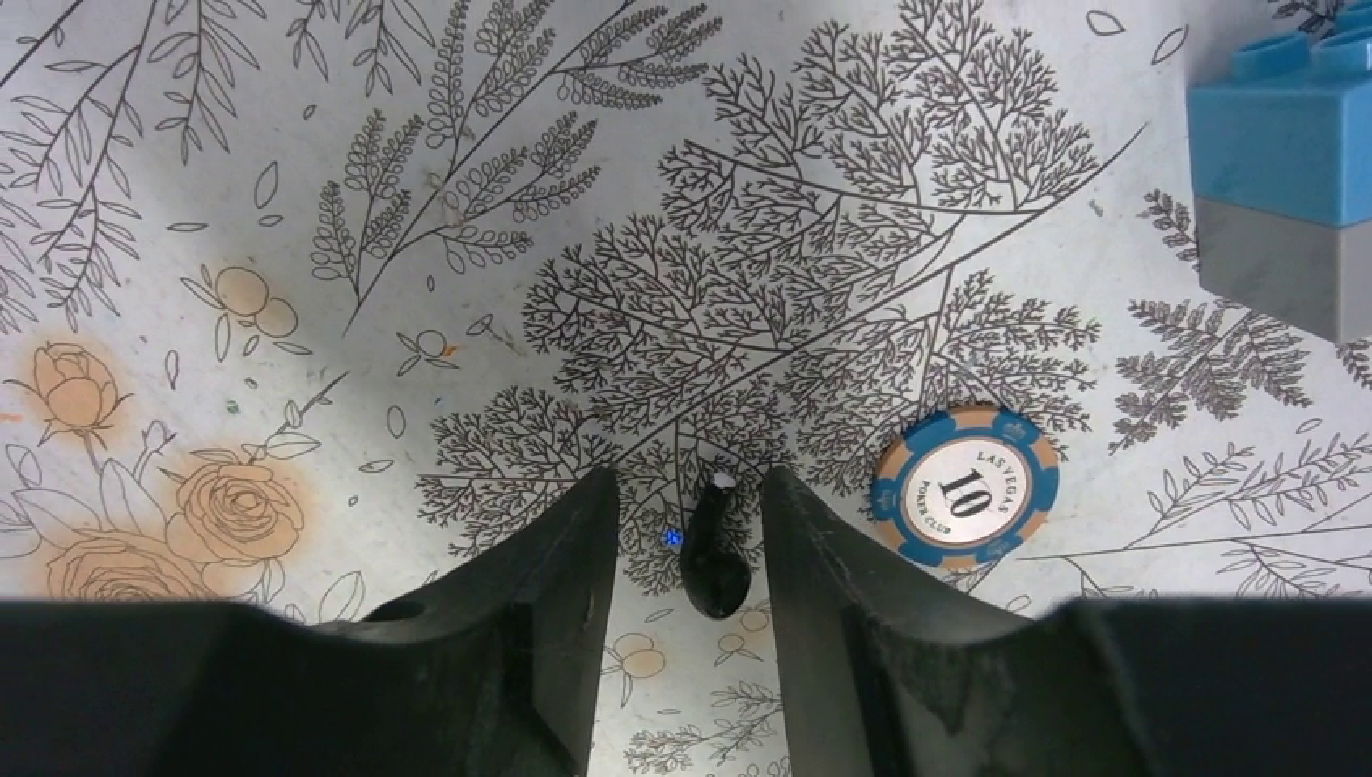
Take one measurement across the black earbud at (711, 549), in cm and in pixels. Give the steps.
Real span ≈ 2.9 cm
Edges: (701, 494), (724, 616)
Apparent span = √((724 - 701)² + (616 - 494)²) = 124 px
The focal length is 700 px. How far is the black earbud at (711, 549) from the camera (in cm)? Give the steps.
Distance = focal length · real span / apparent span = 700 · 2.9 / 124 = 16.4 cm
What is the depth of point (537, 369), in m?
0.14
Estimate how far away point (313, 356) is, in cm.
13.9
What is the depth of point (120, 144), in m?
0.12
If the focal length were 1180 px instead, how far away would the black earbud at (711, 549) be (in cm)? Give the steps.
Distance = focal length · real span / apparent span = 1180 · 2.9 / 124 = 27.6 cm
